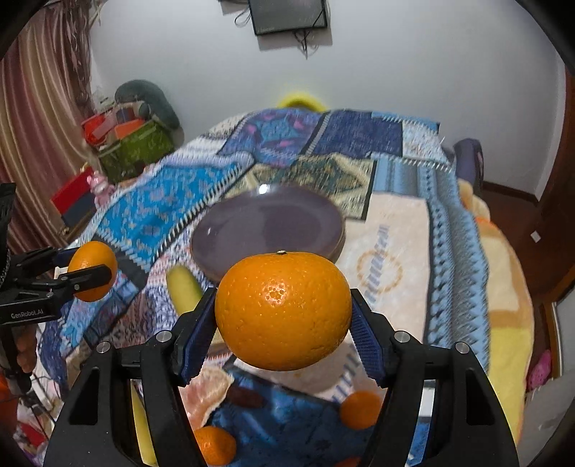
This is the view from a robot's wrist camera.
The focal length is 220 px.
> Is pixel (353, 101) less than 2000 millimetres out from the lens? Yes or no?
Yes.
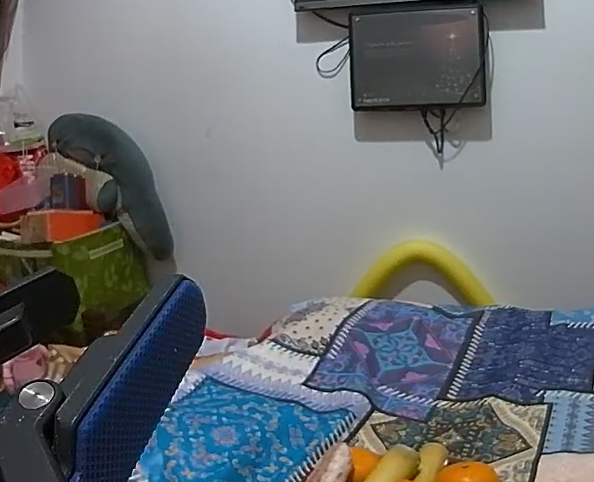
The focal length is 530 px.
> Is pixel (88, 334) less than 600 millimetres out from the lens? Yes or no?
No.
